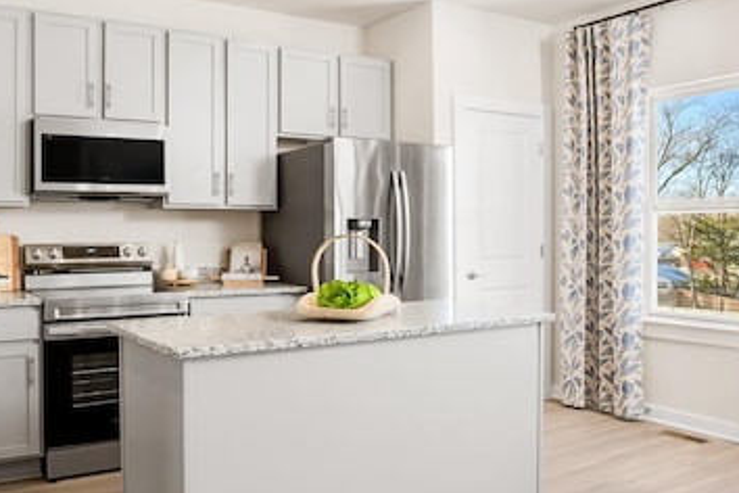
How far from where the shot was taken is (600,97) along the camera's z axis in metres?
4.99

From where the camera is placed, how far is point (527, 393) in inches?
110

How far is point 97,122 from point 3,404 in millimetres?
1582

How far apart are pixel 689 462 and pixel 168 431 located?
308 centimetres

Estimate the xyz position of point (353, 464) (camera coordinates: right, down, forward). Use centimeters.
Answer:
(-6, 70, 226)

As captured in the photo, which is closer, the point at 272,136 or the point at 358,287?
the point at 358,287

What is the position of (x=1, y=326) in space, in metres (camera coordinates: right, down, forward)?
(-1.78, 0.39, 3.18)

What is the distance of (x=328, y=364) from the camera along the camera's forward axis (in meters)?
2.19

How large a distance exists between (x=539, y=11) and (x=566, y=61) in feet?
1.28

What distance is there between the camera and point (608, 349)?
4953mm

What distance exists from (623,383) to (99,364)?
330 centimetres

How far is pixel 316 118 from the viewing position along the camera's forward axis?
4.66m

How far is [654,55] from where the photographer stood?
16.0ft

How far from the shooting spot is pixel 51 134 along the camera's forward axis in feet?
11.8

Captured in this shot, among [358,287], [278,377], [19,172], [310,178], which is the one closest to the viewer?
[278,377]

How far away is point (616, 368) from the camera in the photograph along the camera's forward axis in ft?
16.0

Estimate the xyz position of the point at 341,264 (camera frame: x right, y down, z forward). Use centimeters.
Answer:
(-18, 11, 420)

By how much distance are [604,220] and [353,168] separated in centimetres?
183

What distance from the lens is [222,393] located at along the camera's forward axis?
195cm

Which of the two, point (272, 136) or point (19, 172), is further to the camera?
point (272, 136)

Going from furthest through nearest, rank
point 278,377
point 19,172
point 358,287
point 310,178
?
1. point 310,178
2. point 19,172
3. point 358,287
4. point 278,377

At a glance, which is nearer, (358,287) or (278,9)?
(358,287)

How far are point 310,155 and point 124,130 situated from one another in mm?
1097
